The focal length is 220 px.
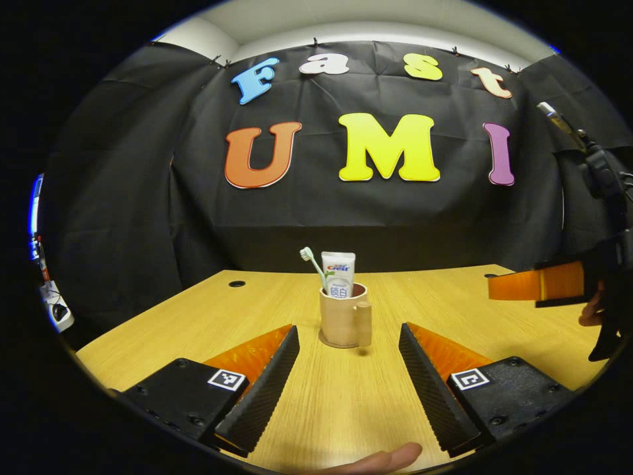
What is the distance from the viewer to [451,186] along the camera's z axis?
0.600 metres

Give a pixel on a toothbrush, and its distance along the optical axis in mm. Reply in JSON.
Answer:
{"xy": [308, 256], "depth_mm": 315}

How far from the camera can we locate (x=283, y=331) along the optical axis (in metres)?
0.139

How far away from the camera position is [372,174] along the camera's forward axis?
64.2cm

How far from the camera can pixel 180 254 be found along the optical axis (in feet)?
2.299

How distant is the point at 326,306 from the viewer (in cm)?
28.7

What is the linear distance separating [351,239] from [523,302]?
55.5 centimetres

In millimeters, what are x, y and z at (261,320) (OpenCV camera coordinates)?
(-112, 181, 373)

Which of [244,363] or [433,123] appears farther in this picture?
[433,123]

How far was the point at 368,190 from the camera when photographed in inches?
25.35

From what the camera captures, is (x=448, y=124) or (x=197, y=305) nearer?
(x=197, y=305)

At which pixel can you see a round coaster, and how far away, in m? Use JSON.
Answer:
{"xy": [335, 343], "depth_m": 0.287}

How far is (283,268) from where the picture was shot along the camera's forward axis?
2.321 feet

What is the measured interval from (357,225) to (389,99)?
0.573 m

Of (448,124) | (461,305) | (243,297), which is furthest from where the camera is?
(448,124)

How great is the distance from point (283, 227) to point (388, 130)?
0.527 meters

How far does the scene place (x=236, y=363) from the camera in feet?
0.299

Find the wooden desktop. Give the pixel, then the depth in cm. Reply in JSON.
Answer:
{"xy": [355, 395], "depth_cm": 17.4}

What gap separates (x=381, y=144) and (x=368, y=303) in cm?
60.8

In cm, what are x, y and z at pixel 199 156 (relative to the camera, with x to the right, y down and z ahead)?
(-47.0, -35.1, 67.6)
